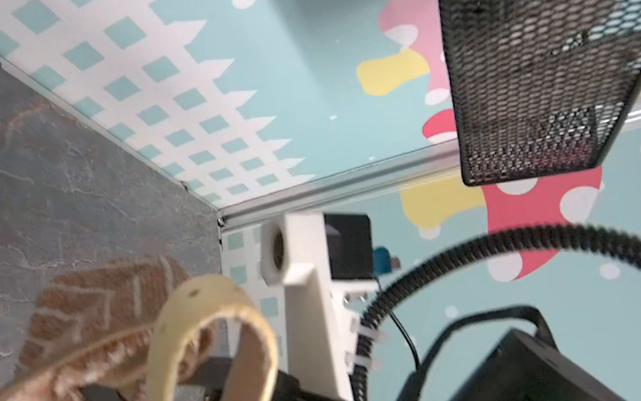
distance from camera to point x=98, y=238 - 457 mm
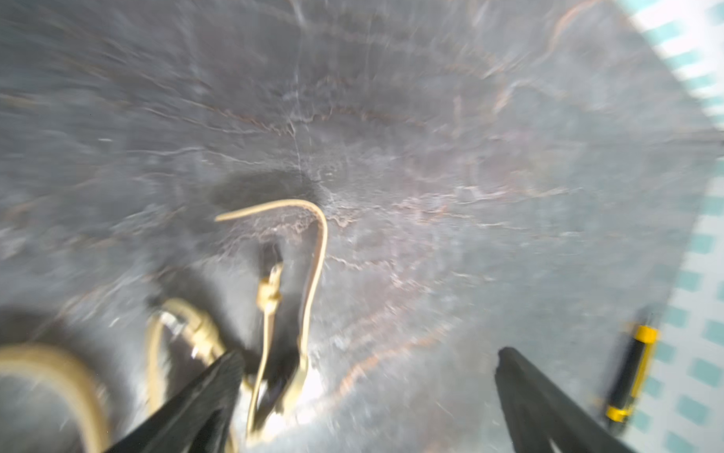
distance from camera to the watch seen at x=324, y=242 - 145 mm
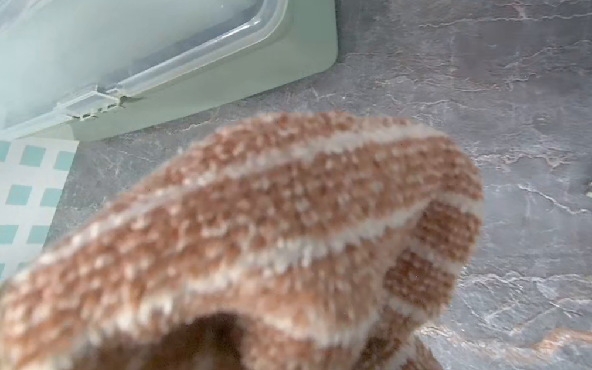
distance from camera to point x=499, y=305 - 271 mm
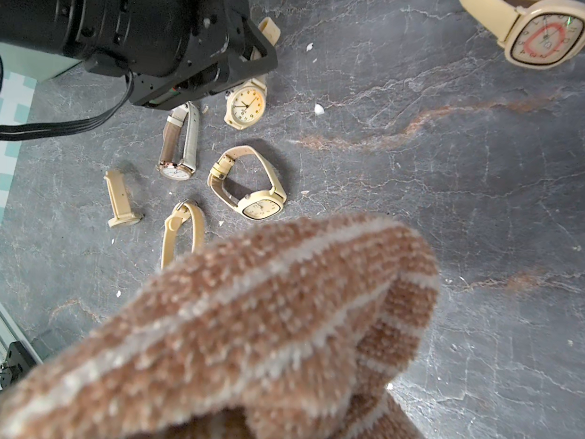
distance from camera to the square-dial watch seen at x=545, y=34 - 191 mm
